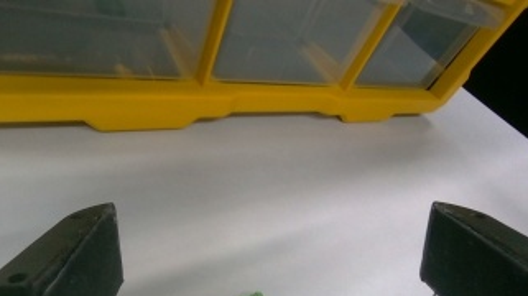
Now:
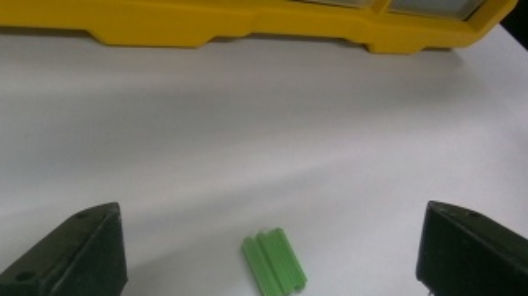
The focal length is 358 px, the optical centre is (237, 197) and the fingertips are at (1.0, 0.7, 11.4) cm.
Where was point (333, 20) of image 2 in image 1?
[304, 98]
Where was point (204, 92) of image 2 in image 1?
[189, 168]
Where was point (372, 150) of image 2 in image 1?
[348, 211]
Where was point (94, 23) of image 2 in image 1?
[89, 114]
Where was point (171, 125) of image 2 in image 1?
[158, 199]
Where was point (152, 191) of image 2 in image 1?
[138, 263]
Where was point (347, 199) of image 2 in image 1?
[326, 260]
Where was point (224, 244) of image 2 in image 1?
out of view
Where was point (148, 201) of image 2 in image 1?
[135, 272]
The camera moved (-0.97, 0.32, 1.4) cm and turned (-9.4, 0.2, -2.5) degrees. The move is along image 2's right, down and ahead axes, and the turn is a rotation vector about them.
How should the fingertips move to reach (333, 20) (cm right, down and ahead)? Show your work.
In image 1: (304, 98)
Lens distortion: small
Corrected for the turn = (304, 98) rotated by (9.4, -0.2, 2.5) degrees = (313, 35)
Shift in x = 313 - 333 = -20 px
Pixels from centre = 313 - 237 = 76 px
Depth = (focal length * move right - pixels from centre * move ahead) / shift = (358 * (-0.97) - 76 * 1.4) / (-20) = (-347.26 - 106.4) / (-20) = -453.66 / (-20) = 22.7 cm
Right of the camera = (x - centre x) * depth / focal length = (333 - 237) * 22.7 / 358 = 6.1 cm
Down from the camera = (y - centre y) * depth / focal length = (20 - 197) * 22.7 / 358 = -11.2 cm
Offset = (right, down, depth) - fingertips = (6.1, -11.2, 22.7) - (1.0, 0.7, 11.4) = (5.1, -11.9, 11.3) cm
Is that point where the fingertips would close? no
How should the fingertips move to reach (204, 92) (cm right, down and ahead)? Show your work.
In image 1: (189, 168)
Lens distortion: small
Corrected for the turn = (189, 168) rotated by (9.4, -0.2, 2.5) degrees = (189, 105)
Shift in x = 189 - 204 = -15 px
Pixels from centre = 189 - 237 = -48 px
Depth = (focal length * move right - pixels from centre * move ahead) / shift = (358 * (-0.97) - (-48) * 1.4) / (-15) = (-347.26 - (-67.2)) / (-15) = -280.06 / (-15) = 18.7 cm
Right of the camera = (x - centre x) * depth / focal length = (204 - 237) * 18.7 / 358 = -1.7 cm
Down from the camera = (y - centre y) * depth / focal length = (92 - 197) * 18.7 / 358 = -5.5 cm
Offset = (right, down, depth) - fingertips = (-1.7, -5.5, 18.7) - (1.0, 0.7, 11.4) = (-2.7, -6.2, 7.3) cm
Is that point where the fingertips would close? no
